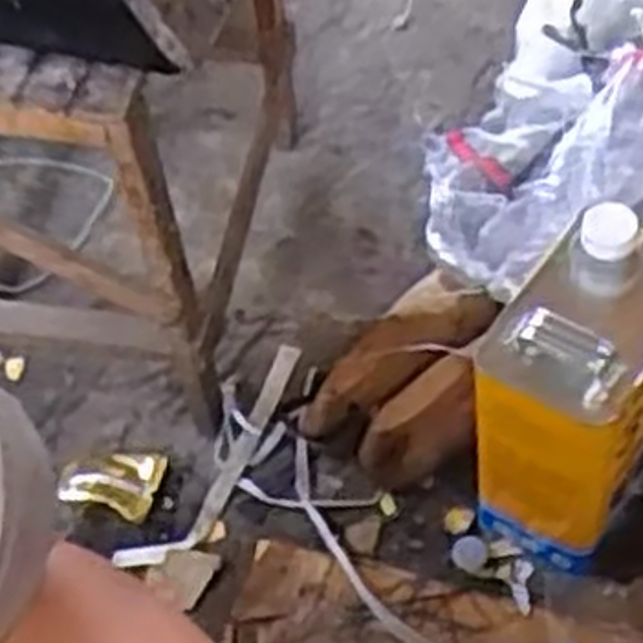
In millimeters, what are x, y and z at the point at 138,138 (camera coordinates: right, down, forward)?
(-122, -122, 871)

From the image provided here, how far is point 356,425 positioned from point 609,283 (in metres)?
0.267

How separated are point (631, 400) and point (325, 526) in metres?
0.320

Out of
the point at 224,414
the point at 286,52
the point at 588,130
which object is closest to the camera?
the point at 588,130

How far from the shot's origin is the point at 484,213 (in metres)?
1.163

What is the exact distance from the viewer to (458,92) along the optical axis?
1.379 meters

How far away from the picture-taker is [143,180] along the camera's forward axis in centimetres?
89.3

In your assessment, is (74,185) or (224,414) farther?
(74,185)

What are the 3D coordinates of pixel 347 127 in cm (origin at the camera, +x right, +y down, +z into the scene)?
(2.7, -20.2, 135.8)

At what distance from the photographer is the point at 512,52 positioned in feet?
4.449

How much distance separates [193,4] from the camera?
0.869 meters

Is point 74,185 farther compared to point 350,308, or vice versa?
point 74,185

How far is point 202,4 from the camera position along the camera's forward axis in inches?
34.27

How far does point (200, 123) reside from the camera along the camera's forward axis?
1413 mm

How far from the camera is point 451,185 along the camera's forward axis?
1229 mm

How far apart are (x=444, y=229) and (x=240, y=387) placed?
242 mm

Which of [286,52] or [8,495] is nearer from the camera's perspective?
[8,495]

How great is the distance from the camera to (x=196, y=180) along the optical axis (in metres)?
1.340

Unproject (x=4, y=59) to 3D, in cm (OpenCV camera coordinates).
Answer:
(-21.3, -17.6, 88.3)

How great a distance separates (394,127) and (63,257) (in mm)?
497

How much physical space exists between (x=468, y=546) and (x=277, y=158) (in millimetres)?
494

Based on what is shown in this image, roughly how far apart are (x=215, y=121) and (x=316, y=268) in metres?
0.265

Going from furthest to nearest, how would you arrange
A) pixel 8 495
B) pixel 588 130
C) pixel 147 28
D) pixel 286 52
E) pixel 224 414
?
pixel 286 52 > pixel 224 414 > pixel 588 130 > pixel 147 28 > pixel 8 495
